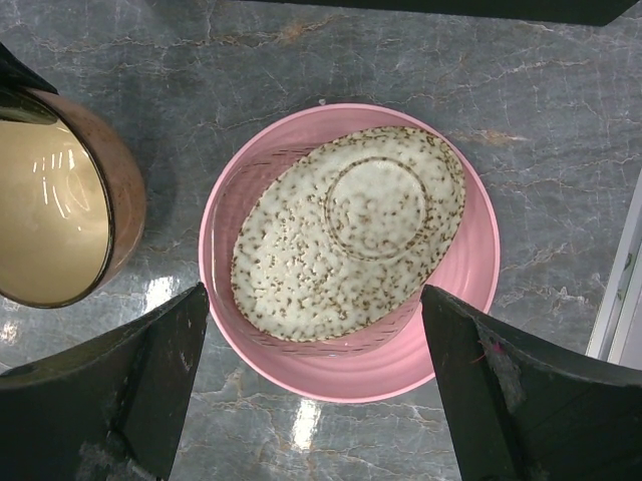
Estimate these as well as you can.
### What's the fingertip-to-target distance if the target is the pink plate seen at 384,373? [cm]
The pink plate seen at 384,373 is 15.4 centimeters away.

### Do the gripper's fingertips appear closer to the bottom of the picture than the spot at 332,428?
No.

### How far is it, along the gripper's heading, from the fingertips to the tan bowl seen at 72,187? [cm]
Around 13.1 centimeters to go.

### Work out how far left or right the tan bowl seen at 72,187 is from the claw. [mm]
That's 175 millimeters to the left.

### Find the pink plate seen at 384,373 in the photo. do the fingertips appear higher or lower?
The fingertips are higher in the photo.

